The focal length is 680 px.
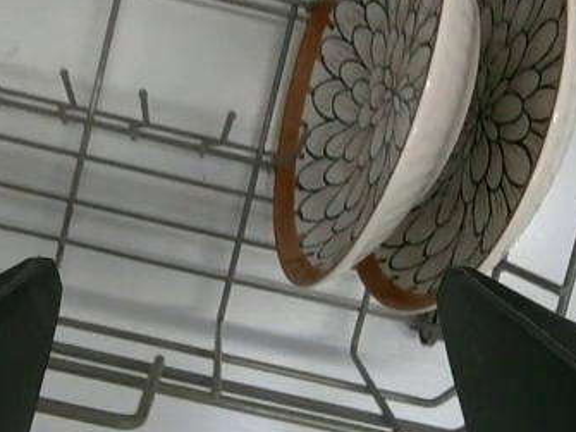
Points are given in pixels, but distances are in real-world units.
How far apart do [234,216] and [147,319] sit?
92 mm

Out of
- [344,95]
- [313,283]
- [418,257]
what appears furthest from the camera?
[344,95]

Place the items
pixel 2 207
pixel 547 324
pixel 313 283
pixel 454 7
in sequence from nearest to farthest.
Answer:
pixel 547 324 < pixel 454 7 < pixel 313 283 < pixel 2 207

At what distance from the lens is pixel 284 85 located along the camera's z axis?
45.0 centimetres

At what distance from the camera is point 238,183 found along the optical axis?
1.478 ft

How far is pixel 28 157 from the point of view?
0.438 meters

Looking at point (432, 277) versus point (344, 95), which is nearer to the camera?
point (432, 277)

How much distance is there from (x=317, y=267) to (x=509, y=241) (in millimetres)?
99

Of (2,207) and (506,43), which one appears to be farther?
(2,207)

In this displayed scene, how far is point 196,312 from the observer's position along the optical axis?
462 mm

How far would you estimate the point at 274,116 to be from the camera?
0.451m

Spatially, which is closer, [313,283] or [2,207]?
[313,283]

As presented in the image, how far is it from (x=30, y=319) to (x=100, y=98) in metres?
0.331

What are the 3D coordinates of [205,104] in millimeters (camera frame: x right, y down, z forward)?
(-55, -75, 446)

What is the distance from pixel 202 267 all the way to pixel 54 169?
0.118m

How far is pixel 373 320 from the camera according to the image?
1.559 feet

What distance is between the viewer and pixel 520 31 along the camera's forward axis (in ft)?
1.062

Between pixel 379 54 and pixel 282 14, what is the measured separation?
0.096m

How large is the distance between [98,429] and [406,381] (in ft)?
0.707

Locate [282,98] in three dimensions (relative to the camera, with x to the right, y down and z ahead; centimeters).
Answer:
(-0.4, -7.8, 45.0)

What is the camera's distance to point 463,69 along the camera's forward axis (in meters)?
0.257

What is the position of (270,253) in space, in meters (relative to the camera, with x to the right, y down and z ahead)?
(-0.012, 0.025, 0.462)

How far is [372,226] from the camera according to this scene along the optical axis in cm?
25.9
